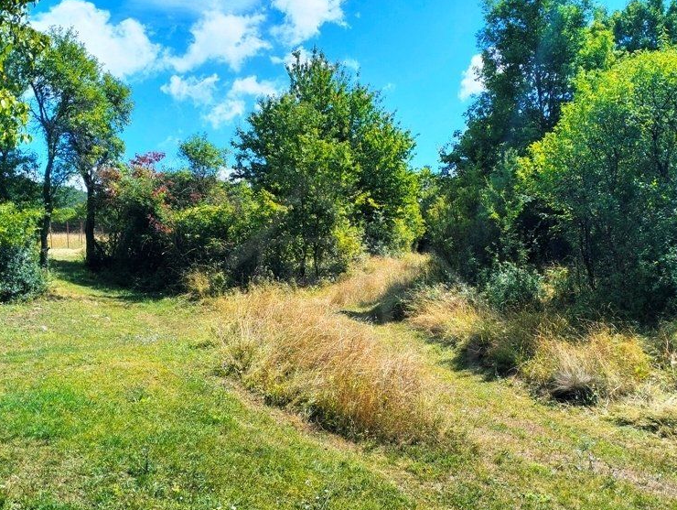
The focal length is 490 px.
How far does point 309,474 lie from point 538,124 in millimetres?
21274

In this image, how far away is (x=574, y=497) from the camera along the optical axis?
438cm

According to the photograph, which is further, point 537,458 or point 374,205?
point 374,205

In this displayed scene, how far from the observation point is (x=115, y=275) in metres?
23.2

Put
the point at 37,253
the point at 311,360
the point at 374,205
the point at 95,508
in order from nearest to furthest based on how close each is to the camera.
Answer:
the point at 95,508 < the point at 311,360 < the point at 37,253 < the point at 374,205

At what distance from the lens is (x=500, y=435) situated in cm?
601

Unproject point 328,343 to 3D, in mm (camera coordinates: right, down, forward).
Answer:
(-145, 1363, 7436)

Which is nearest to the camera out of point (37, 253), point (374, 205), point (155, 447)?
point (155, 447)

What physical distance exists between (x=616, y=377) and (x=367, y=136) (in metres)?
19.7

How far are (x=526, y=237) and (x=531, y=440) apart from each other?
405 inches

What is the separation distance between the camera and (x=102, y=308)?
15889mm

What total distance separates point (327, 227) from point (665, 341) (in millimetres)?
12958

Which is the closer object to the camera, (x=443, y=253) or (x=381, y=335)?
(x=381, y=335)

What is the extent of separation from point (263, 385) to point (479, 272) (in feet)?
30.1

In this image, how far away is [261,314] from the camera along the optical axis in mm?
9246

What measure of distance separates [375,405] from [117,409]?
303cm

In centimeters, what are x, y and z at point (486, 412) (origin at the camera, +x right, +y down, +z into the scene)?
(215, 229, 698)

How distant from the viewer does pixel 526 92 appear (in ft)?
75.8

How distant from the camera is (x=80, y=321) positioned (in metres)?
13.2

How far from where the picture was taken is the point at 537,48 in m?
23.0

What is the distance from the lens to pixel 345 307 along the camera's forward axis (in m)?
16.4

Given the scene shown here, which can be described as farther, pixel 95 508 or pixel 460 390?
pixel 460 390

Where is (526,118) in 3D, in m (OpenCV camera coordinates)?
(8.50, -6.12, 22.55)
